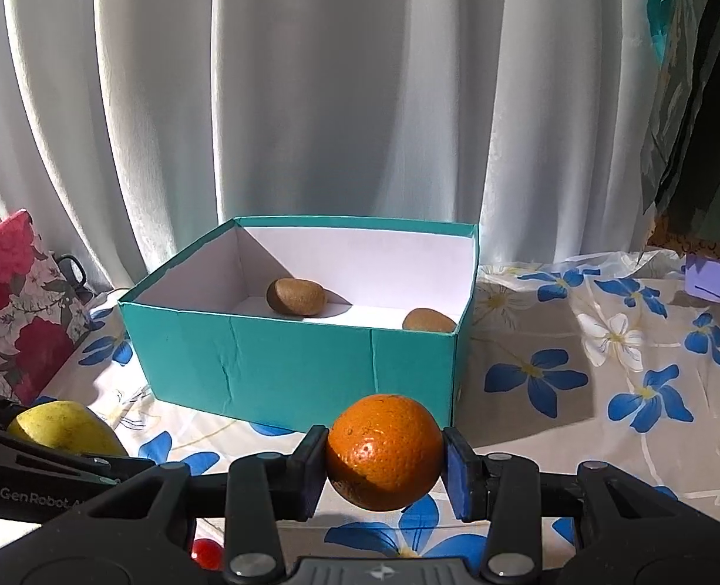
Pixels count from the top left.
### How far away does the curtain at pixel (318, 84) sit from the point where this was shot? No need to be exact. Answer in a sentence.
It's 48 centimetres away.

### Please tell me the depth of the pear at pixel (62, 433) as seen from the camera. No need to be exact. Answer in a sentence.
I'd say 17 centimetres.

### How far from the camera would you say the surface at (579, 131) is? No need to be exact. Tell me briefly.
About 48 centimetres.

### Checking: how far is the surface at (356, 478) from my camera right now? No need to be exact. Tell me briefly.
Roughly 11 centimetres.

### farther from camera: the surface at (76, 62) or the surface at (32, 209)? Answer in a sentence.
I'd go with the surface at (32, 209).

